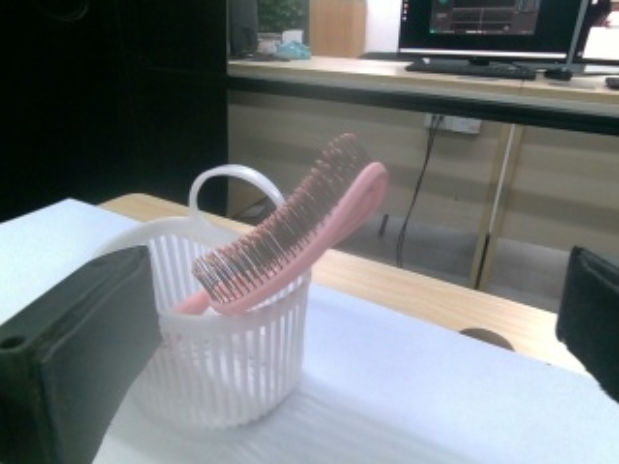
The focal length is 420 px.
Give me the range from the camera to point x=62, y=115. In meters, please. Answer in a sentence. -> The depth is 1.44 m.
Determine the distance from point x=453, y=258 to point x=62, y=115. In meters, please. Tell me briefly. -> Around 1.50 m, point to point.
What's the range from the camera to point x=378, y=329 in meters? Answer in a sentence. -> It's roughly 0.34 m from the lens.
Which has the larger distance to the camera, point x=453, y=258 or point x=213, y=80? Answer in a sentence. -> Point x=453, y=258 is the farther one.
